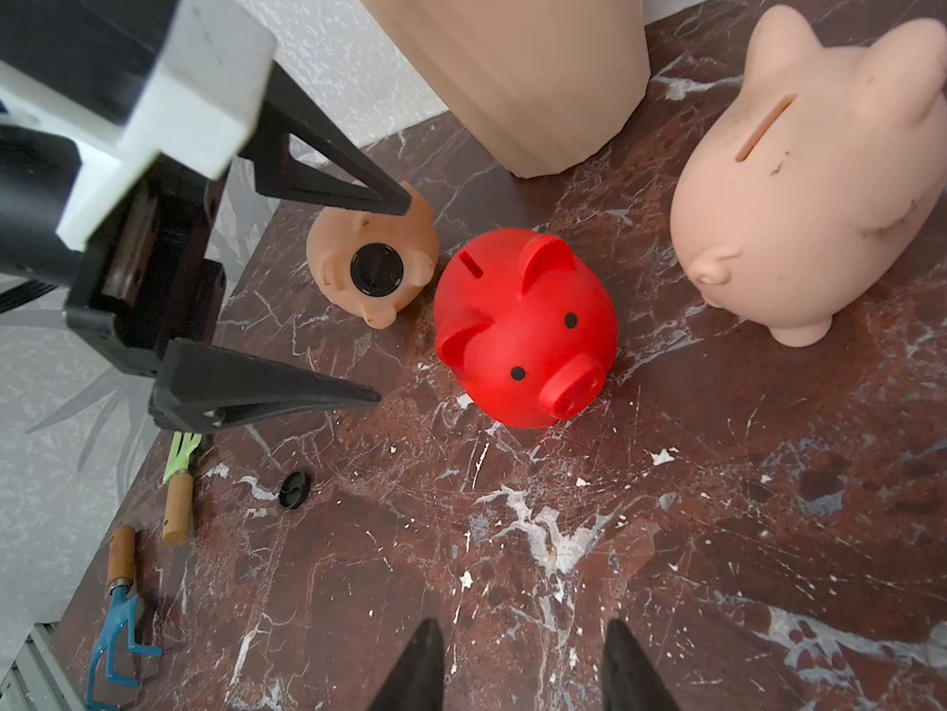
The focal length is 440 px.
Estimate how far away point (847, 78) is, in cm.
17.1
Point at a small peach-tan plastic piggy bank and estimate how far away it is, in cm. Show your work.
Position in the image: (811, 184)
Endpoints: (724, 113), (927, 217)
Apparent span = √((927 − 724)² + (217 − 113)²) = 228 px
True span ≈ 9.4 cm
Depth = focal length × true span ÷ apparent span = 440 × 9.4 ÷ 228 = 18.1 cm
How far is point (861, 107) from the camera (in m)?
0.166
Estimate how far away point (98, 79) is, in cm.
9.8
